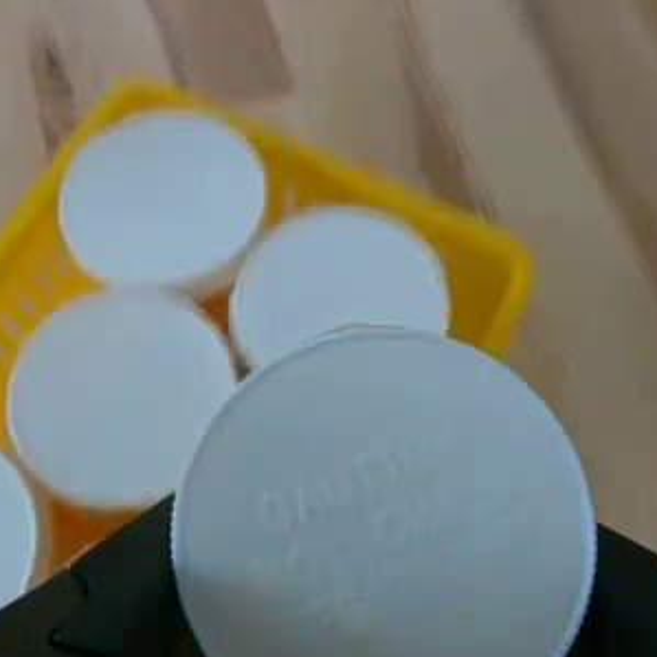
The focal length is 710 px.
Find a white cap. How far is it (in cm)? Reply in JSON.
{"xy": [383, 530], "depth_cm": 7.4}
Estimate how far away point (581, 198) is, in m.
0.234
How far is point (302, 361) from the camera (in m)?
0.080
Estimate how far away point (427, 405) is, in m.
0.076
